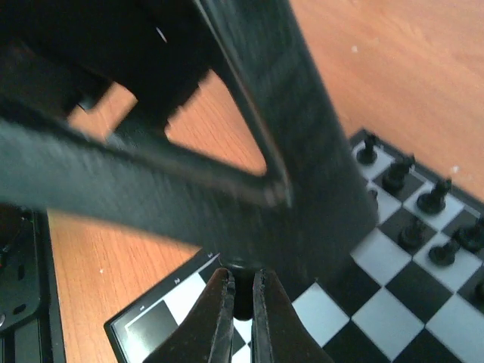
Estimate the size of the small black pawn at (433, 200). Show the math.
Actual span ~ 2.9 cm
Opposite edges: (421, 210), (451, 187)
Span in pixels = sqrt((451 - 421)**2 + (210 - 187)**2) = 38 px
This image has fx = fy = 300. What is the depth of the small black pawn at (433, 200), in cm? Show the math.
Depth = focal length * actual span / span in pixels = 300 * 2.9 / 38 = 22.9 cm
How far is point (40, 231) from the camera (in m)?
0.293
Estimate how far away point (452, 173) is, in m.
0.262
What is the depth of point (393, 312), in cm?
19.3
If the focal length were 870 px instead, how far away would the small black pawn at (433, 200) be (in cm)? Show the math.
Depth = focal length * actual span / span in pixels = 870 * 2.9 / 38 = 66.4 cm
